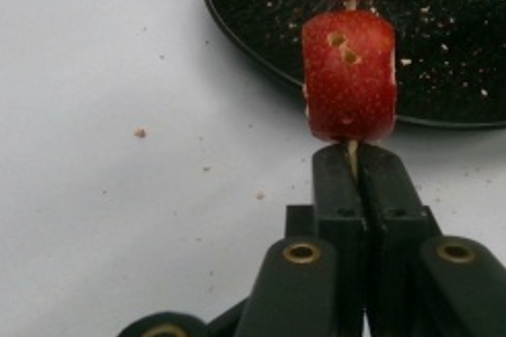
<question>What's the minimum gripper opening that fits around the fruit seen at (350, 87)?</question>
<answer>0.018 m</answer>
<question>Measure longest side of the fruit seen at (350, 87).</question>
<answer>0.026 m</answer>
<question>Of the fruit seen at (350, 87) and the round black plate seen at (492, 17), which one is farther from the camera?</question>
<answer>The round black plate</answer>
